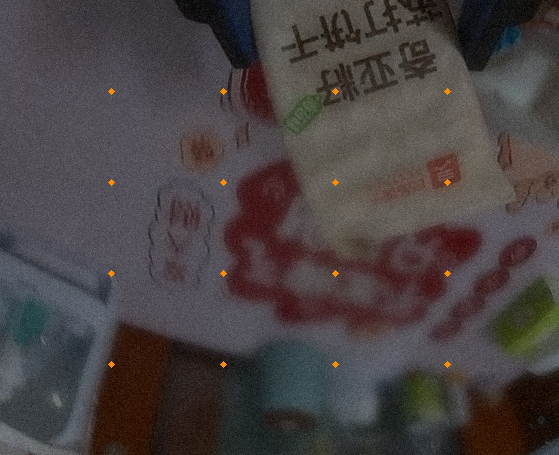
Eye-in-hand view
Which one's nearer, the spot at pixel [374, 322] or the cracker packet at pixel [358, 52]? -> the cracker packet at pixel [358, 52]
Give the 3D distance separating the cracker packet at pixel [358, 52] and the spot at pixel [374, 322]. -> ~59.2cm
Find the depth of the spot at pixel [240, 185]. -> ~48.0cm
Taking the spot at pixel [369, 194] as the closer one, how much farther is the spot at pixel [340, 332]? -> ~56.2cm
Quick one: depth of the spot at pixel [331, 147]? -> ~11.0cm
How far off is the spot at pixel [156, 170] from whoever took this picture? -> ~47.6cm
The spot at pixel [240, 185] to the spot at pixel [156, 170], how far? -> ~10.1cm
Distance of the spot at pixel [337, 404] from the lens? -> ~64.6cm
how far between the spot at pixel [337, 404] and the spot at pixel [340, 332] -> ~12.4cm
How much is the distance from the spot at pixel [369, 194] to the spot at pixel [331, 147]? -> ~1.7cm
